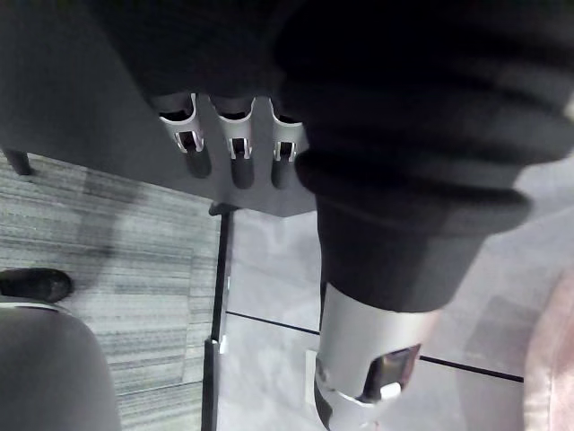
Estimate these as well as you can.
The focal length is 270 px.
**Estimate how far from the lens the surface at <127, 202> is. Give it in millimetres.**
654 mm

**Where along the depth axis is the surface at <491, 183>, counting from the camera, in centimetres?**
5.4 cm

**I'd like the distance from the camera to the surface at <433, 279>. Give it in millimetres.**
64 mm

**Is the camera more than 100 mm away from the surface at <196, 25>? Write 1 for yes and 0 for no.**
0

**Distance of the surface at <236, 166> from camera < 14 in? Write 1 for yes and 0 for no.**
1

